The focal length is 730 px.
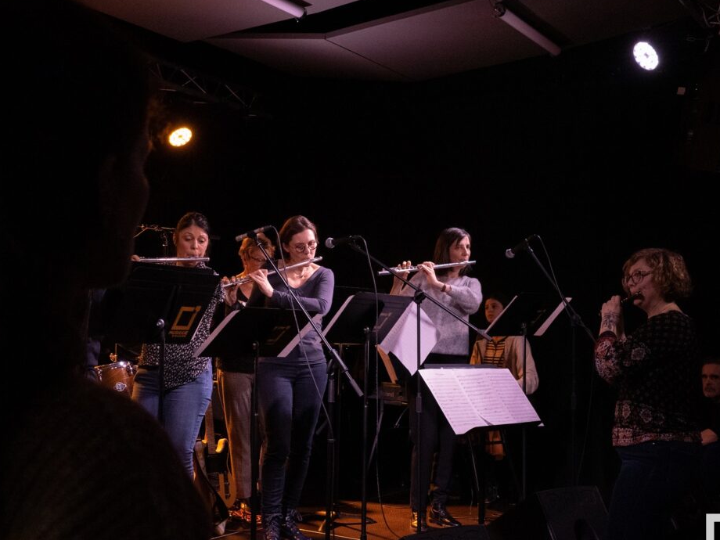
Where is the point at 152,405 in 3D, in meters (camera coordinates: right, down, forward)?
(-1.03, 0.67, 3.61)

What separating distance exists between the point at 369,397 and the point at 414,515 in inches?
56.3

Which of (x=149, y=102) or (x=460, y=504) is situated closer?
(x=149, y=102)

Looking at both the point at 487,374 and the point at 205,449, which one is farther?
the point at 205,449

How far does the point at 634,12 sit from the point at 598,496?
348cm

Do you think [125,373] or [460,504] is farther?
[460,504]

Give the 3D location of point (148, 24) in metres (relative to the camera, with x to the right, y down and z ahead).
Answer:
(-1.60, -1.85, 5.54)

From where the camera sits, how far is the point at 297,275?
14.2 feet

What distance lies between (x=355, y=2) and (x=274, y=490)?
3787 millimetres

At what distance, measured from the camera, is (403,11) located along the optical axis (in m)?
5.41

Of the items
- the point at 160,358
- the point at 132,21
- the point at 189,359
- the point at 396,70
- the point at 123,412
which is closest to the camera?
the point at 123,412

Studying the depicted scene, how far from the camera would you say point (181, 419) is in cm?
365

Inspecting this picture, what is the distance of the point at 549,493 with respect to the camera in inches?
128

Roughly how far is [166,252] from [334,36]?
2220mm

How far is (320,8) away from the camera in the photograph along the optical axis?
208 inches

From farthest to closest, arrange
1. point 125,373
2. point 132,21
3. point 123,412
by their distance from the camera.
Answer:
1. point 132,21
2. point 125,373
3. point 123,412

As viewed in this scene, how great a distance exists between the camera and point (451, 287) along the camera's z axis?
478 cm

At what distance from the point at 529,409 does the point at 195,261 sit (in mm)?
2036

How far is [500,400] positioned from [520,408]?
0.15m

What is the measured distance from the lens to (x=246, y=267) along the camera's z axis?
4830 mm

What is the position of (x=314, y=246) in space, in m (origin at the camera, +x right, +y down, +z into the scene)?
(-0.27, -0.14, 4.32)

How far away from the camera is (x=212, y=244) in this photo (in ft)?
24.5

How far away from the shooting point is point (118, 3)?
16.8 ft
